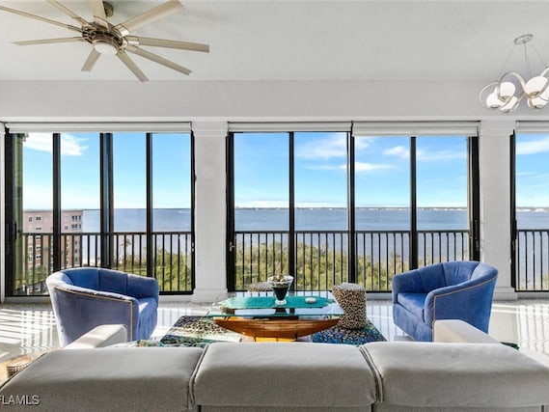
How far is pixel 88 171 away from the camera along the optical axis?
4730 mm

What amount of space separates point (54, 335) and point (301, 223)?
3186 mm

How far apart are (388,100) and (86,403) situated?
4.31 meters

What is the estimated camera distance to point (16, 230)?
4.69 metres

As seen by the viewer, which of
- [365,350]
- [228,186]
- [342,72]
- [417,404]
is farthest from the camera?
[228,186]

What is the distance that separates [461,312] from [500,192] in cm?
252

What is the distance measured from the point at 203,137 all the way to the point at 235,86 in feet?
2.72

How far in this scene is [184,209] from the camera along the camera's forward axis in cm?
479

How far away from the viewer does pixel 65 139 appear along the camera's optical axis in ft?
15.5

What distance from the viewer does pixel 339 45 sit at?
3345 millimetres

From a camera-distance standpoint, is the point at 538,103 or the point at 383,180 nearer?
the point at 538,103

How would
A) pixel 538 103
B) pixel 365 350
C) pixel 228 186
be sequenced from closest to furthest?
1. pixel 365 350
2. pixel 538 103
3. pixel 228 186

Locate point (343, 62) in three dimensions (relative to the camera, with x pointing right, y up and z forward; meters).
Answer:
(0.79, 1.63, 3.71)

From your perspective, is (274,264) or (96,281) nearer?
(96,281)

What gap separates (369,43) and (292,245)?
2732 millimetres

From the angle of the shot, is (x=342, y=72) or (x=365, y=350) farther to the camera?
(x=342, y=72)

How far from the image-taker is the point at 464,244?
188 inches

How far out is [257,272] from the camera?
496cm

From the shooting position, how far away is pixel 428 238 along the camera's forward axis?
4.81m

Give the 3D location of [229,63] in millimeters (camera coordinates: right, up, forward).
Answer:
(-515, 1631, 3765)

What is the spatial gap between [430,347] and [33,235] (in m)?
5.37

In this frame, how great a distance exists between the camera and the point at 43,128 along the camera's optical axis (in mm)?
4474

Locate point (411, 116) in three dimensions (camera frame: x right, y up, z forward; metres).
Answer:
(1.80, 1.18, 4.27)
